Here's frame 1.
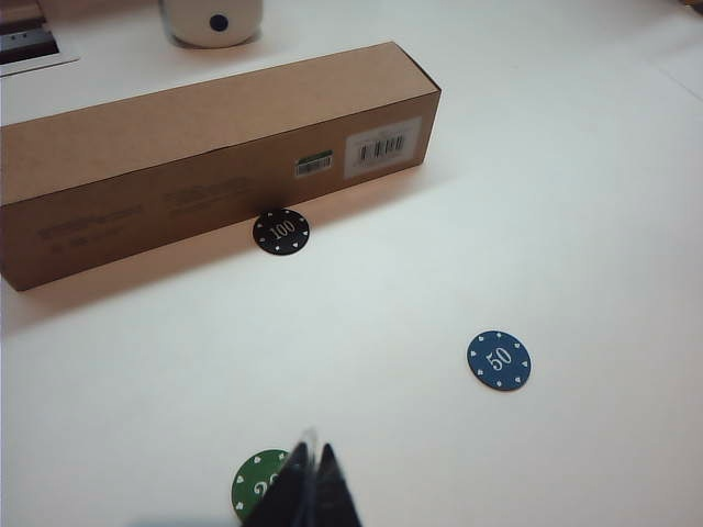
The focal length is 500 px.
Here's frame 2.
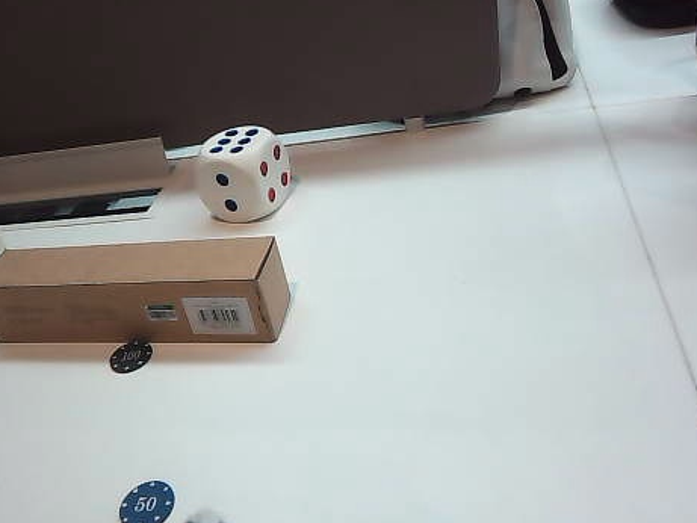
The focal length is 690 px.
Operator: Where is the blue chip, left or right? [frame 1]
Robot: Right
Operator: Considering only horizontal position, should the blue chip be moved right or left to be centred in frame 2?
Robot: Right
